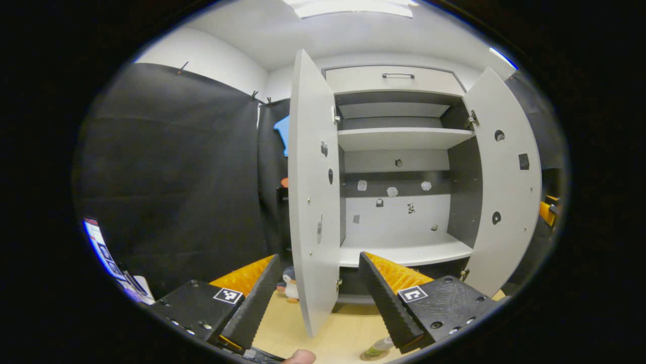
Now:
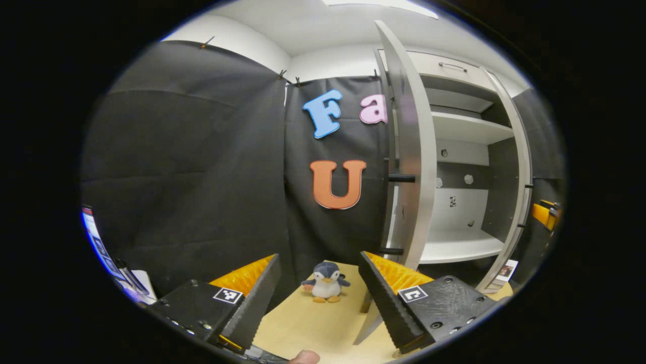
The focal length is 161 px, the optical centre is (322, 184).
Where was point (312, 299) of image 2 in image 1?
[286, 300]
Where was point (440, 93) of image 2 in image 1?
[387, 106]
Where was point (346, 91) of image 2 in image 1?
hidden
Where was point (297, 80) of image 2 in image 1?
[268, 100]
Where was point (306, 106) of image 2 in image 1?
[276, 126]
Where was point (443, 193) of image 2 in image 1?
[399, 201]
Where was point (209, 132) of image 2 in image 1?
[191, 156]
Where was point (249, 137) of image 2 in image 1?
[225, 159]
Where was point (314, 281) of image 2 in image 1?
[285, 283]
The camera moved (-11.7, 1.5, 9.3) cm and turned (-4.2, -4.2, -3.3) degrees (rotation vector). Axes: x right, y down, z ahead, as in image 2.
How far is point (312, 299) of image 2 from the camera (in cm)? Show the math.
Same point in image 1: (286, 300)
Lens distortion: too large to triangulate
Estimated depth ≈ 50.9 cm
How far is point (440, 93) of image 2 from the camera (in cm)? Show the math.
Same point in image 1: (387, 106)
Lens distortion: too large to triangulate
Estimated depth ≈ 38.2 cm
